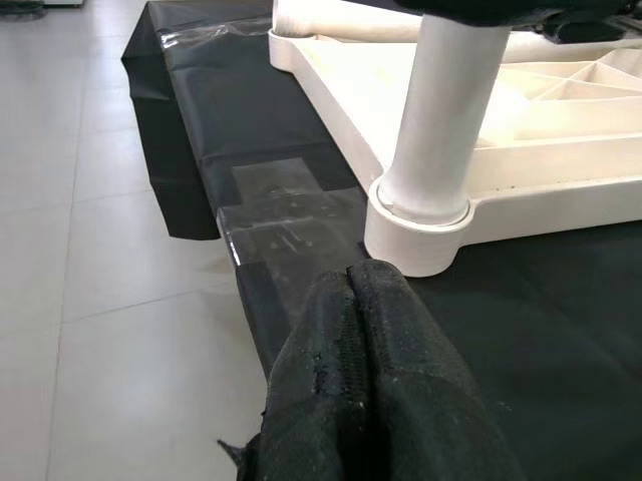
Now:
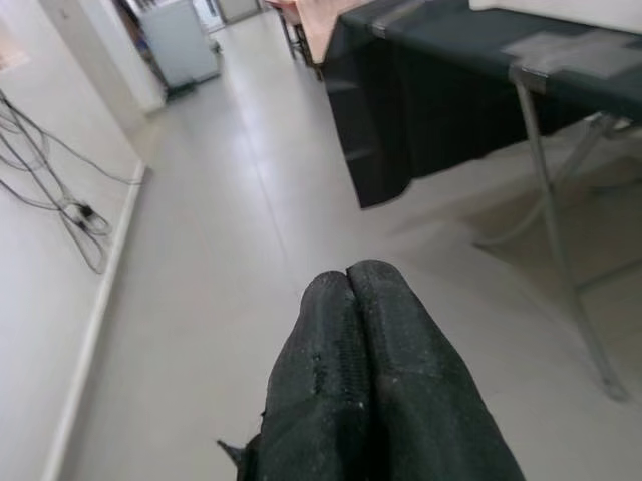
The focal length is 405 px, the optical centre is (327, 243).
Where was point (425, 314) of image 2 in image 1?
on the gripper
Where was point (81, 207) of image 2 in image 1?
out of view
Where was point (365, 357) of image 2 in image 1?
on the gripper
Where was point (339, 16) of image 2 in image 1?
[147, 4]
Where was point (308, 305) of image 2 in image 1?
on the gripper
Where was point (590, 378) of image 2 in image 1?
out of view
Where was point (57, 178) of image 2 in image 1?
out of view
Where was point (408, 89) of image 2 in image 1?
hidden
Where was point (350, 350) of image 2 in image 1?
on the gripper
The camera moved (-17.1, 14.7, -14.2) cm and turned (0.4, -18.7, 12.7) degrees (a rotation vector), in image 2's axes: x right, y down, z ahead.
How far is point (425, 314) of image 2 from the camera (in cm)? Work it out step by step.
Match in image 1: it moves with the camera, so can't triangulate
Depth by eye ≈ 7.7 cm
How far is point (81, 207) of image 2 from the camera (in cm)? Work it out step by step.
Match in image 1: out of view, so can't triangulate
Depth by eye ≈ 138.7 cm
